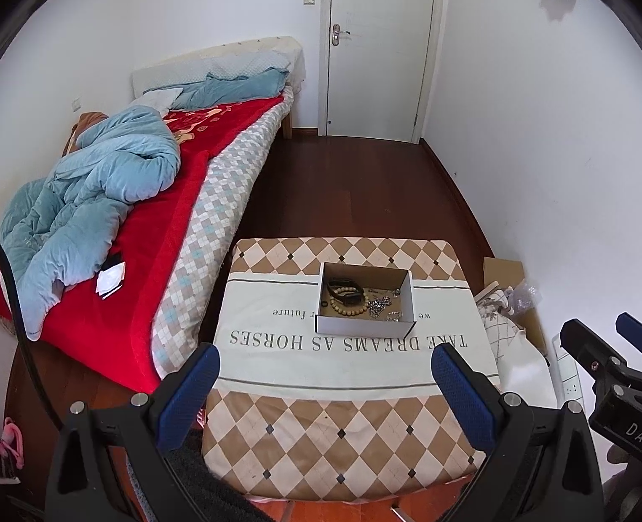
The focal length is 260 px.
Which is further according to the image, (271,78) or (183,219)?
(271,78)

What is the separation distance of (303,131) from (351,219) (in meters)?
1.26

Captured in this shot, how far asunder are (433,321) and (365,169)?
149.8 centimetres

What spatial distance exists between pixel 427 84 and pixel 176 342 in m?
2.40

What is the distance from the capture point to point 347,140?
83.32 inches

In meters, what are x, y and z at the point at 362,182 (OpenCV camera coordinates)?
(0.273, -0.526, 1.659)

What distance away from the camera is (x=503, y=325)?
2.448ft

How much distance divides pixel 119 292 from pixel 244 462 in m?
0.45

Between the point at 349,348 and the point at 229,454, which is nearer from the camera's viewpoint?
the point at 229,454

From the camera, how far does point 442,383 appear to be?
0.312 feet

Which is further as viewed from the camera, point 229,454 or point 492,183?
point 492,183

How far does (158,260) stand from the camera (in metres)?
0.53

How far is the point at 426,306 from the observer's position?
52.8 cm

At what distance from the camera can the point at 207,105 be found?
146.4 centimetres

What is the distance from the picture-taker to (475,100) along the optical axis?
1.15 metres

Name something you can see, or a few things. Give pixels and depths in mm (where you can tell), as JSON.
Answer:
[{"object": "wooden bead bracelet", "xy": [348, 312]}, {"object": "bed", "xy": [153, 219], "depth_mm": 630}, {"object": "closed door", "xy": [377, 59], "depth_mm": 1573}, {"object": "white cardboard box", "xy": [364, 324], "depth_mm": 444}, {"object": "checked cloth", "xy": [343, 438], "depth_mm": 355}]

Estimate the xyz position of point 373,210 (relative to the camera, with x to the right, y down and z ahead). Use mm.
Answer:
(303, -295, 1461)

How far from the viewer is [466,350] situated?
1.498ft
